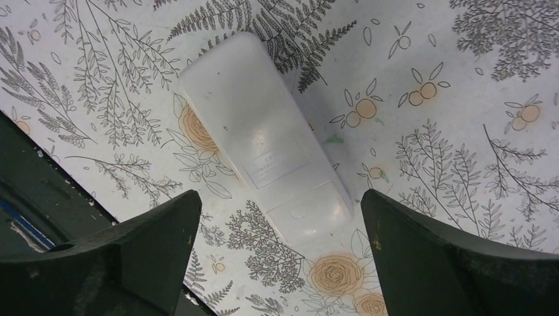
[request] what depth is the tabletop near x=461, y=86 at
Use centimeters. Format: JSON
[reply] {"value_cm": 16.4}
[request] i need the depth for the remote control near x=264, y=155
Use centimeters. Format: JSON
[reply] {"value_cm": 17.1}
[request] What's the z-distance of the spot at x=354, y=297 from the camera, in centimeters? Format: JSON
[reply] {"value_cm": 22.3}
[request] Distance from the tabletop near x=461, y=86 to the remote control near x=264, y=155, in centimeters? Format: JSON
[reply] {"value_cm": 12.2}
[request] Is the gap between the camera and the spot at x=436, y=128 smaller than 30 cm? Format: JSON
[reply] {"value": true}
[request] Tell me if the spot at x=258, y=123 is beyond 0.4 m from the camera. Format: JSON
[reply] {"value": false}
